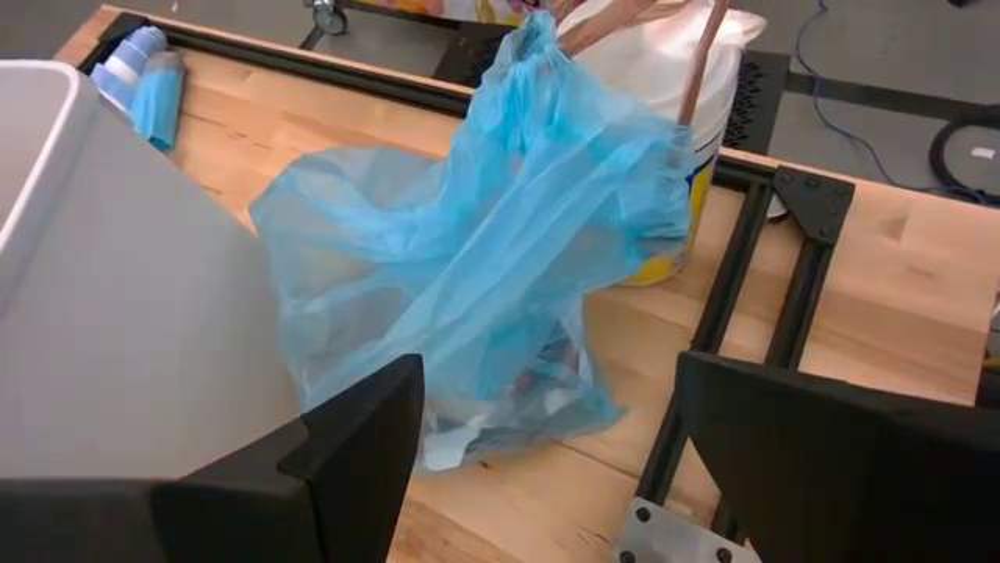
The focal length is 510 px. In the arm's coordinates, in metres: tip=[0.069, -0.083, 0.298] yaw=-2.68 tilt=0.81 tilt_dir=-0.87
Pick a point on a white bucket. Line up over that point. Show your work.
White bucket: pixel (711, 78)
Spot straight below the gripper: (611, 470)
Offset right in the picture ≈ 0.073 m
Offset up in the picture ≈ 0.173 m
Picture right, in the arm's axes = (cos(yaw), sin(yaw)) = (cos(-2.68), sin(-2.68)) = (-0.895, -0.445)
Picture up, in the arm's axes = (-sin(yaw), cos(yaw)) = (0.445, -0.895)
Move = offset right · picture right + offset up · picture up = 0.073 · (-0.895, -0.445) + 0.173 · (0.445, -0.895) = (0.012, -0.187) m
Goal = tip + move = (0.069, -0.083) + (0.012, -0.187) = (0.081, -0.270) m
Length of the move = √(0.012² + (-0.187)²) = 0.187 m
Lined up already (within 0.02 m)? 0.187 ≥ 0.02, so no
